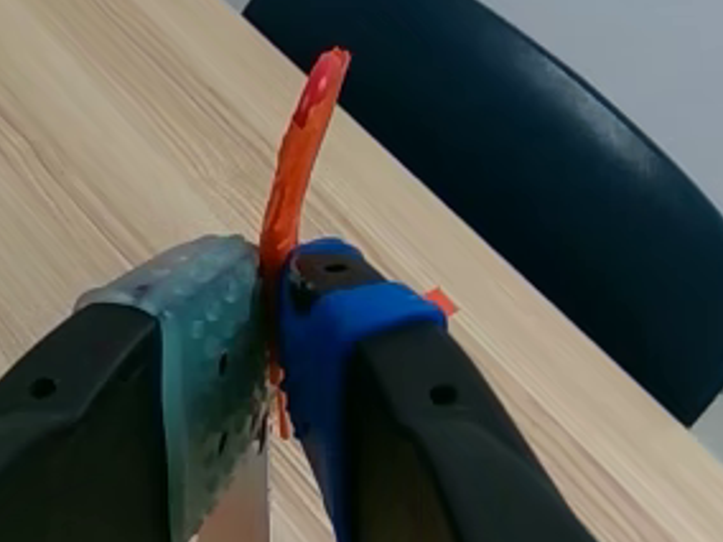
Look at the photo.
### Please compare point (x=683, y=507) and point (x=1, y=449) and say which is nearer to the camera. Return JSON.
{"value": "point (x=1, y=449)"}

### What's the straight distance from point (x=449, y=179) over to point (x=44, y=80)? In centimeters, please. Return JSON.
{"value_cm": 27.6}

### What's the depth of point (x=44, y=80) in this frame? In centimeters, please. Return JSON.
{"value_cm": 61.6}

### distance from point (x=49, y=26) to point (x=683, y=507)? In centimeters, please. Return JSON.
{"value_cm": 49.3}

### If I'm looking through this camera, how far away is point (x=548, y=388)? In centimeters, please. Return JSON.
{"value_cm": 57.9}

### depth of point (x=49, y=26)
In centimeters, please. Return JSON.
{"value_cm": 65.4}

